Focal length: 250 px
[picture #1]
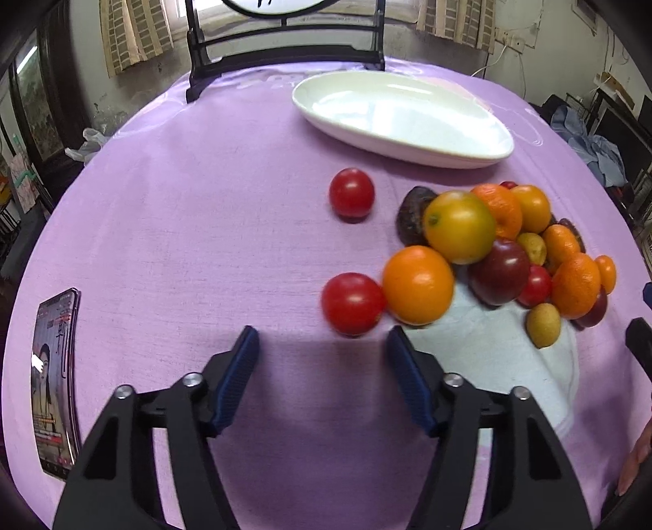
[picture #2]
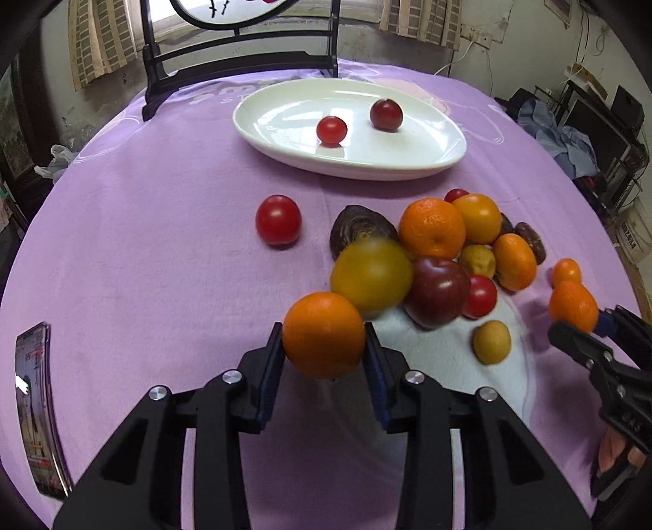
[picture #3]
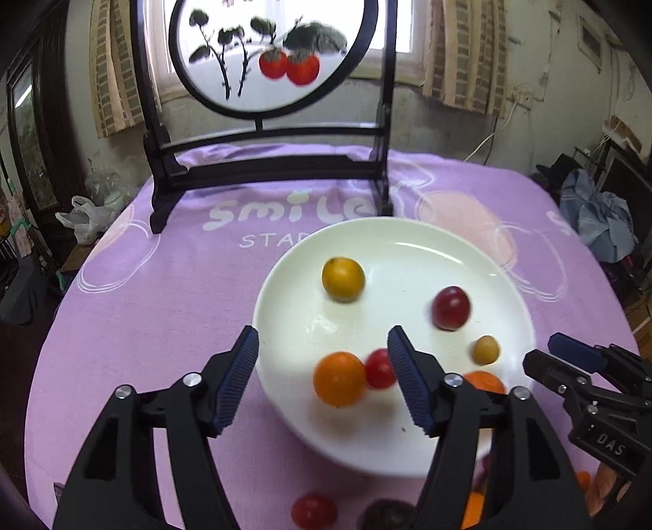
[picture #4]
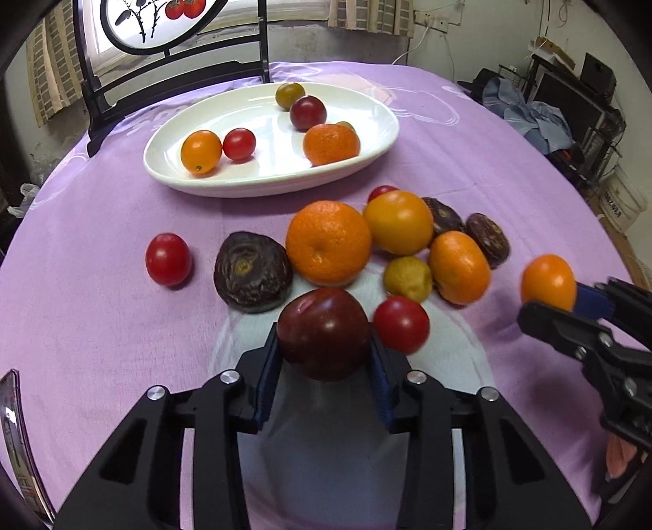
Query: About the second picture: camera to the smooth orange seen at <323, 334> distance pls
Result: Estimated at 9.6 cm.
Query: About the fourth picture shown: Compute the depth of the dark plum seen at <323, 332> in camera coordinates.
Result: Close to 9.1 cm.
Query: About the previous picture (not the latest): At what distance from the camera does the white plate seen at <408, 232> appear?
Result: Estimated at 27.3 cm.
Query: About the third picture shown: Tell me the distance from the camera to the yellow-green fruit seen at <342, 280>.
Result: It's roughly 21.3 cm from the lens.
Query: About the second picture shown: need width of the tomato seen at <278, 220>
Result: It's about 3.0 cm across.
